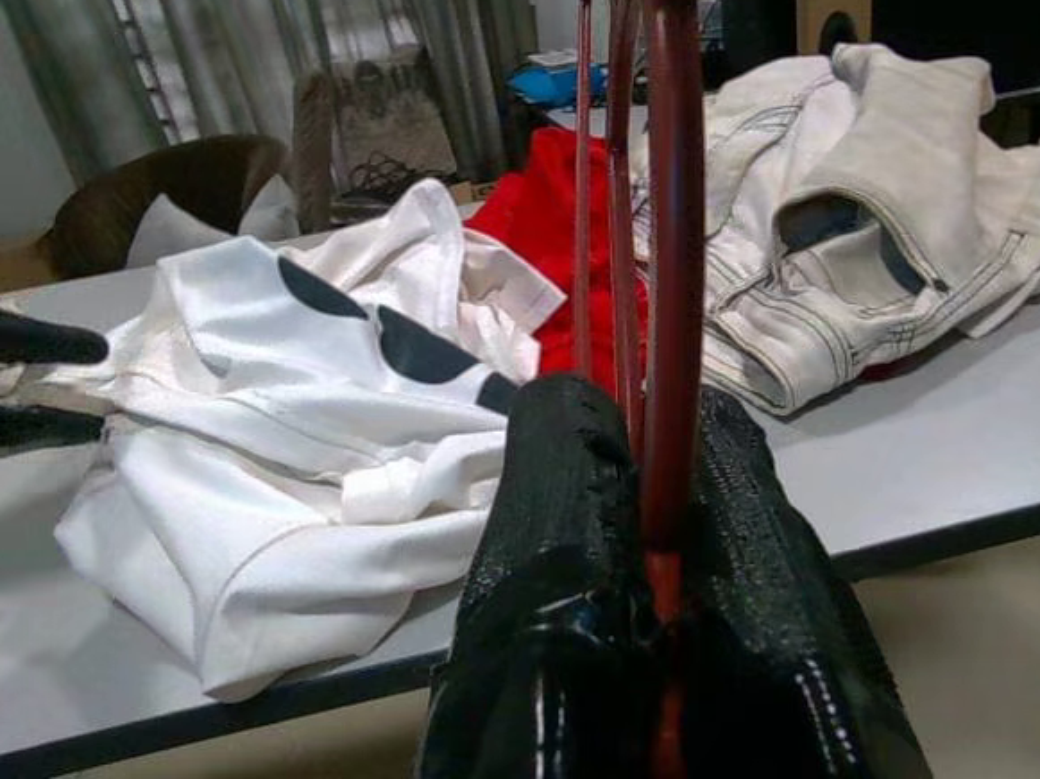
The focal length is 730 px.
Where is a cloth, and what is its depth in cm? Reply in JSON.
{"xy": [296, 470], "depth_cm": 30.3}
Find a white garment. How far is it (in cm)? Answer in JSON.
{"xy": [872, 228], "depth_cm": 38.1}
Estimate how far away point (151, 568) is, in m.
0.278
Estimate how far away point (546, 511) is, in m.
0.062
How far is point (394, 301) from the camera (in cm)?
39.7
